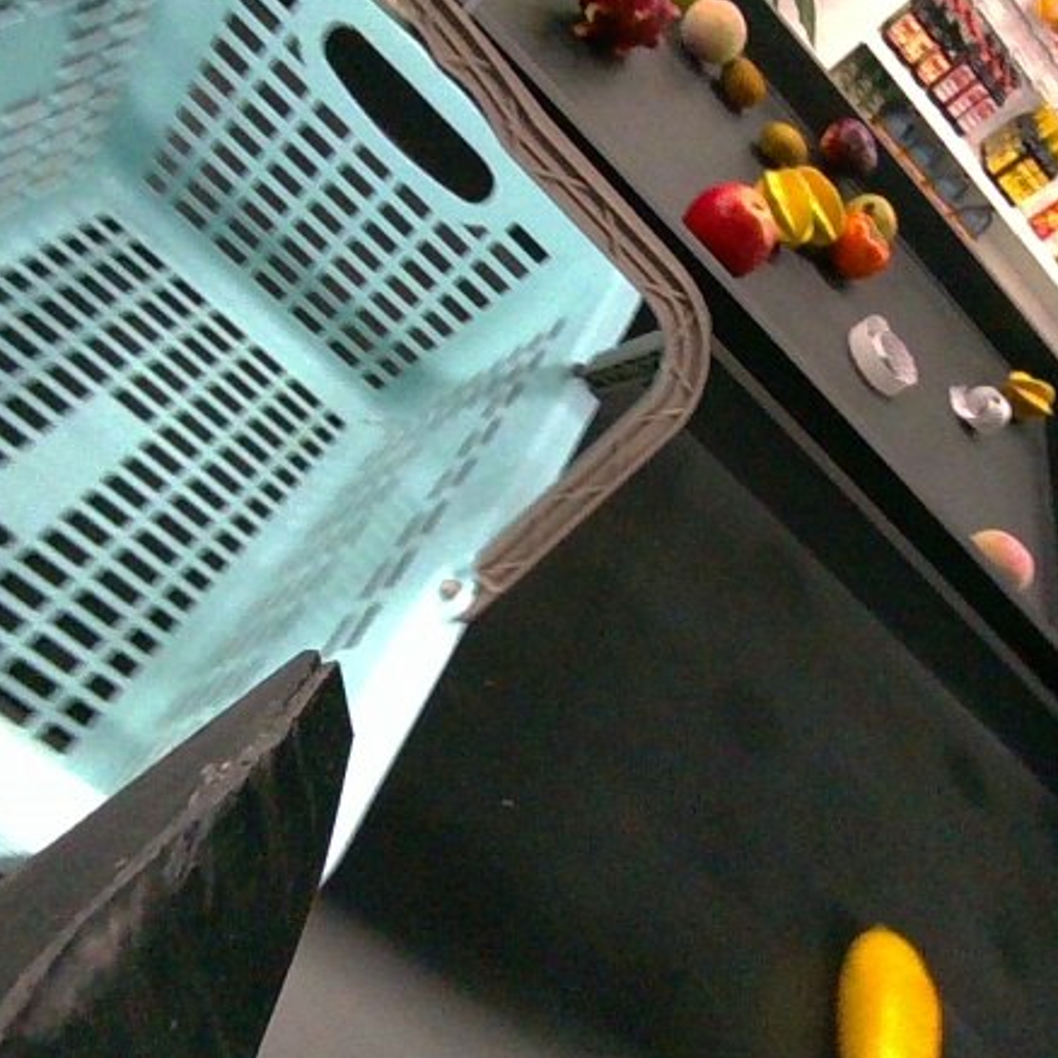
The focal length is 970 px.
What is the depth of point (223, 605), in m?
0.462
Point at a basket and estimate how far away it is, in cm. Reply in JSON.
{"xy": [129, 365], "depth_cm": 48.4}
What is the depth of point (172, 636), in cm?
43.8
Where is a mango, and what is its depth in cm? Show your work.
Position in the image: (887, 1001)
Opposite edges: (836, 995), (938, 995)
Span in the image = 938 − 836 = 102 px
Actual span ≈ 6.9 cm
Distance = focal length × actual span / span in the image = 970 × 6.9 / 102 = 65.6 cm
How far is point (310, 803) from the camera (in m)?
0.090
